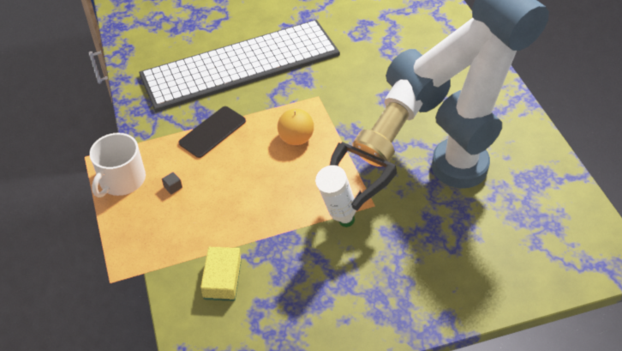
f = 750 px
- Please report the distance between the lens and the sponge @ [221, 274]. Report lengths in m. Number only.
= 1.29
- Between the phone @ [212, 131] and the bottle @ [337, 194], what's closest to the camera?
= bottle
- Distance of pixel [595, 334] from the lens? Report lengths in m. Number only.
= 2.21
- Checking: how far is the mug @ [113, 156] from my camera right now? Report lengths in m. Number only.
= 1.50
